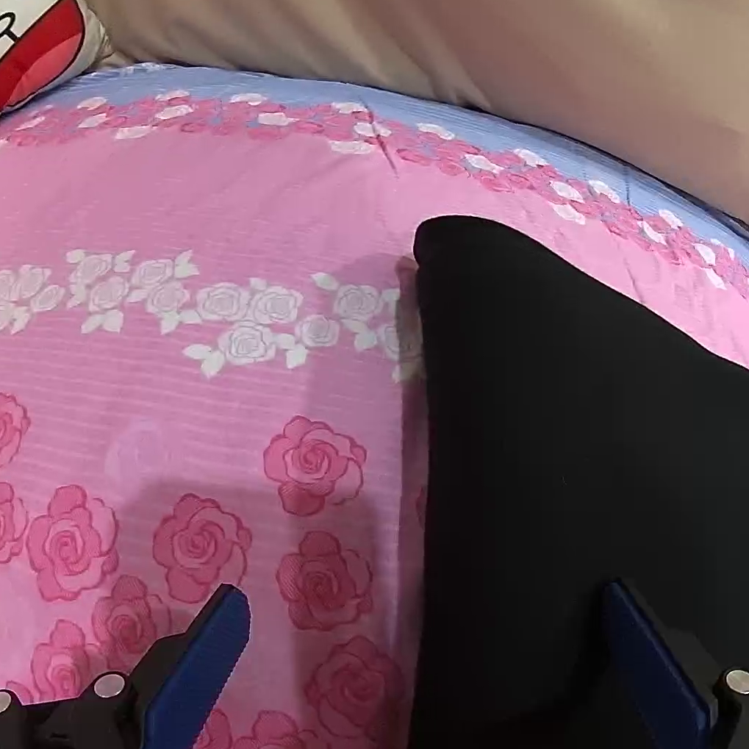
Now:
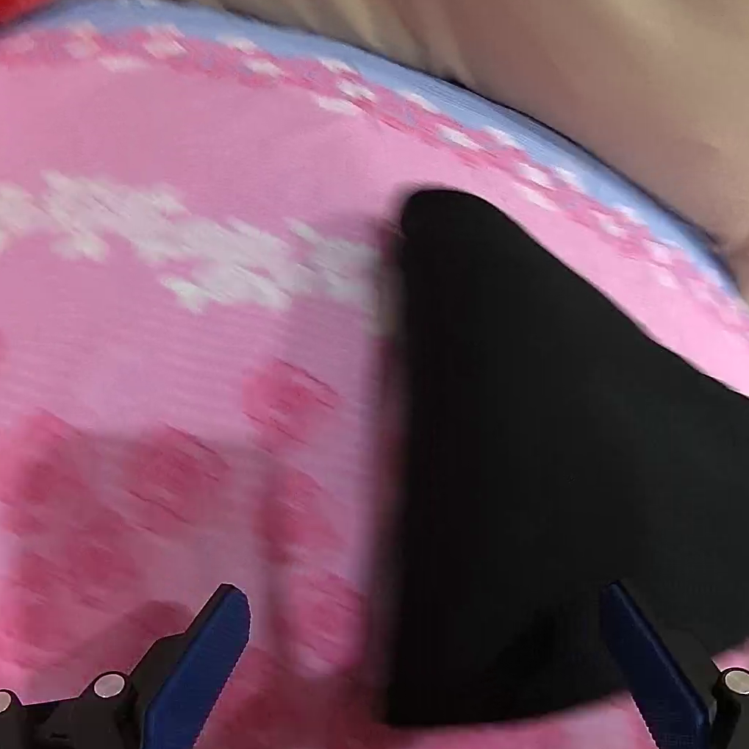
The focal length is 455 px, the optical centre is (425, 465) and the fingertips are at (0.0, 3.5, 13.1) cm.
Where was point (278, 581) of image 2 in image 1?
[308, 647]
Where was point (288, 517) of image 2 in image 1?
[315, 582]
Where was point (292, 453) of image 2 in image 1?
[316, 514]
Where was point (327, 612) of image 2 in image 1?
[358, 678]
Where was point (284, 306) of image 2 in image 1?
[305, 362]
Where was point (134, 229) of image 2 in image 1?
[152, 298]
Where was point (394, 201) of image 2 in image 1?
[411, 237]
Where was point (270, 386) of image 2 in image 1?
[291, 446]
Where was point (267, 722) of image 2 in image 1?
out of view
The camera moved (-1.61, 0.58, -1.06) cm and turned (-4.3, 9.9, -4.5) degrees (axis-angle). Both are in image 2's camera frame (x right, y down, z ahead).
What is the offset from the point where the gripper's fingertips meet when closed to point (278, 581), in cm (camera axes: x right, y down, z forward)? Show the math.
Match in image 1: (308, 647)
Lens distortion: large, but it mostly cancels out here
Corrected for the turn = (308, 647) rotated by (4.3, -9.9, 4.5) degrees = (210, 606)
Parallax in x = 210 - 278 = -68 px
Pixels from centre = 210 - 425 = -215 px
Depth = (focal length * move right - pixels from centre * move ahead) / parallax = (455 * (-1.61) - (-215) * (-1.06)) / (-68) = (-732.55 - 227.9) / (-68) = -960.45 / (-68) = 14.1 cm
Right of the camera: about -4.8 cm
Down from the camera: about 3.8 cm
Offset = (right, down, depth) - fingertips = (-4.8, 3.8, 14.1) - (0.0, 3.5, 13.1) = (-4.8, 0.3, 1.0) cm
Between the fingers? maybe
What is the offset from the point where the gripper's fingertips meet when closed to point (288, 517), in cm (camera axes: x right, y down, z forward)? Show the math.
Match in image 1: (315, 582)
Lens distortion: small
Corrected for the turn = (315, 582) rotated by (4.3, -9.9, 4.5) degrees = (222, 540)
Parallax in x = 222 - 288 = -66 px
Pixels from centre = 222 - 425 = -203 px
Depth = (focal length * move right - pixels from centre * move ahead) / parallax = (455 * (-1.61) - (-203) * (-1.06)) / (-66) = (-732.55 - 215.18) / (-66) = -947.73 / (-66) = 14.4 cm
Right of the camera: about -4.5 cm
Down from the camera: about 1.7 cm
Offset = (right, down, depth) - fingertips = (-4.5, 1.7, 14.4) - (0.0, 3.5, 13.1) = (-4.5, -1.8, 1.3) cm
Between the fingers? no
